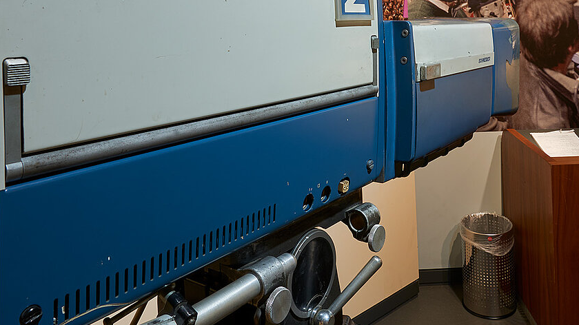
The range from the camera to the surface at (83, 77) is 0.90 metres.
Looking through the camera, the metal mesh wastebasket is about 2.63 metres away.
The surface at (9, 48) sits 0.86 metres from the camera.
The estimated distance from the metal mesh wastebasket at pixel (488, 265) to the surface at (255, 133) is 1.83 metres.
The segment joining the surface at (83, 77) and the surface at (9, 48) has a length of 0.09 metres.
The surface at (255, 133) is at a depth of 1.06 metres.
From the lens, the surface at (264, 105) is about 1.06 metres away.
